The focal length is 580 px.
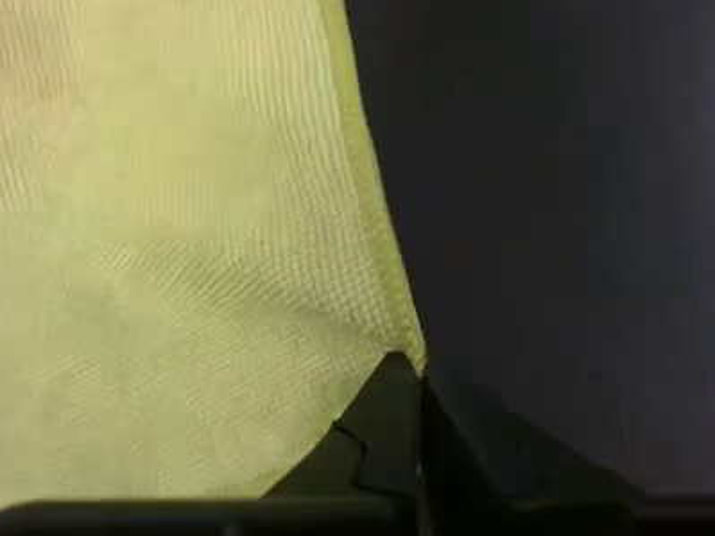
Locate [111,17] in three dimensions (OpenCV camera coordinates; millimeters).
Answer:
(-64, -66, 153)

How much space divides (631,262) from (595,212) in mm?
19

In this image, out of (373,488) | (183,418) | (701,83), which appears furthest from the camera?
(701,83)

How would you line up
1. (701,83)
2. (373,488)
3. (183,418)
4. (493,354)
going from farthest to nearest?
(701,83) > (493,354) > (183,418) > (373,488)

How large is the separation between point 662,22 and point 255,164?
0.151 meters

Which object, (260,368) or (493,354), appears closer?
(260,368)

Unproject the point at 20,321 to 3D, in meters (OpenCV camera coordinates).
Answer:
(-0.084, 0.013, 0.144)

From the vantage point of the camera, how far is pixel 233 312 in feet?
0.467

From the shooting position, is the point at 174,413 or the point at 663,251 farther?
the point at 663,251

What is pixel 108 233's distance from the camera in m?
0.146

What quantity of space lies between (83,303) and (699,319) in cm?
17.6

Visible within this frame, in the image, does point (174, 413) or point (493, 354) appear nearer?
point (174, 413)

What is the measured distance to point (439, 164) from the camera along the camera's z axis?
176mm

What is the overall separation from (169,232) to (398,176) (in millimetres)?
68

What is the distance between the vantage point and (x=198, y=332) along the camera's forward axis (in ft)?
0.469

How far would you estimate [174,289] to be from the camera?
0.144m

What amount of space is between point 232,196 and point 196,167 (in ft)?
0.040

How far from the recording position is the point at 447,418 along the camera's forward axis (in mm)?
78

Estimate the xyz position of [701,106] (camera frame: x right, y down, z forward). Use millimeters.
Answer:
(115, -54, 192)

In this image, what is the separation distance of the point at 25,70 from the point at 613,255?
17.3cm

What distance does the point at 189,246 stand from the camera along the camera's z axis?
14.3 centimetres

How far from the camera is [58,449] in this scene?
140mm

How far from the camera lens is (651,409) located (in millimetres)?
167
